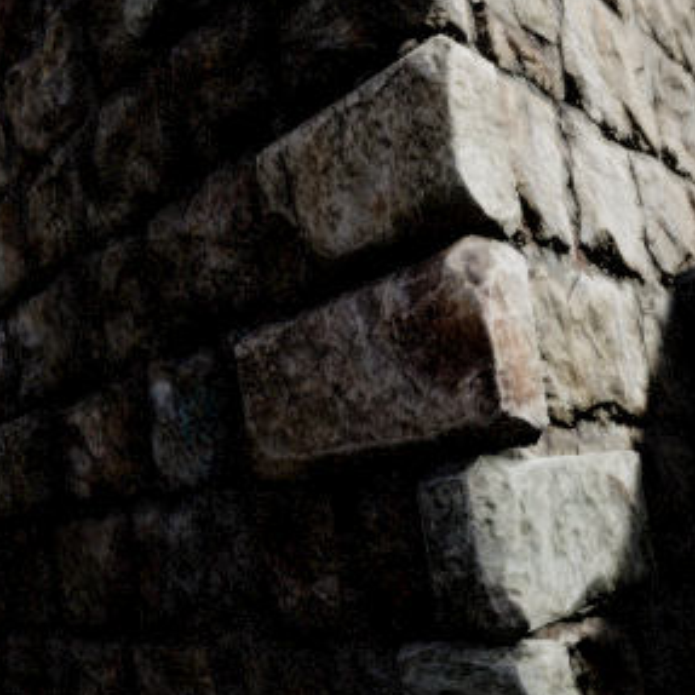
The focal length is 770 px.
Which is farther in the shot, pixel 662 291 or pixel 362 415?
pixel 662 291

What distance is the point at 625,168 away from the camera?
2286 mm

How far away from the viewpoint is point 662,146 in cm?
254

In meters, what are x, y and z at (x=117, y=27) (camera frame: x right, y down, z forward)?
(-0.69, -0.94, 2.53)

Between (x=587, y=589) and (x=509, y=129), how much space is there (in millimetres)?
1031

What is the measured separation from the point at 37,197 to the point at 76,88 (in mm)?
422

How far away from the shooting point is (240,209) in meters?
2.08

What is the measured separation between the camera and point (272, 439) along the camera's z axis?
1.85 metres

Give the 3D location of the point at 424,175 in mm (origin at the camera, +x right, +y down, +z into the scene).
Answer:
(153, -325, 1592)

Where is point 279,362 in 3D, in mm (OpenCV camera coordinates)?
(-159, 42, 1850)

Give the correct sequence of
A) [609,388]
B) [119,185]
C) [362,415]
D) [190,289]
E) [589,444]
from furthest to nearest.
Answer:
[119,185]
[190,289]
[609,388]
[589,444]
[362,415]

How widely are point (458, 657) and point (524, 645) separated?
0.45 feet

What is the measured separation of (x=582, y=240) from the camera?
1.98 metres

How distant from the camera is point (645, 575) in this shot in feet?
5.91

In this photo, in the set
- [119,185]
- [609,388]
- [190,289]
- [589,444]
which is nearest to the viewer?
[589,444]

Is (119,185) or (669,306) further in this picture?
(119,185)

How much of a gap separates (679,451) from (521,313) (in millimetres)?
897

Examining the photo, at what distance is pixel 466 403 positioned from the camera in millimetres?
1487

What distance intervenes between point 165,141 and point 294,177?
658mm

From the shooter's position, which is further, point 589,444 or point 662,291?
point 662,291

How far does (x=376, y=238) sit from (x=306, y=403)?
40 cm

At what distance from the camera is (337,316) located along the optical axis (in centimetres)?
173

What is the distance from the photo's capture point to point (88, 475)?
260 cm
